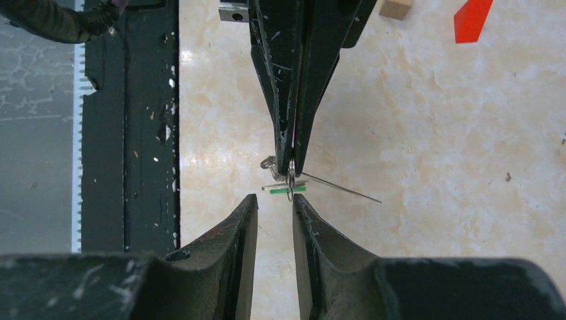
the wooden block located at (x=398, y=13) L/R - Right
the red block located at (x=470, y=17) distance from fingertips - 326 mm
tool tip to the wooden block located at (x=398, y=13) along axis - 267 mm
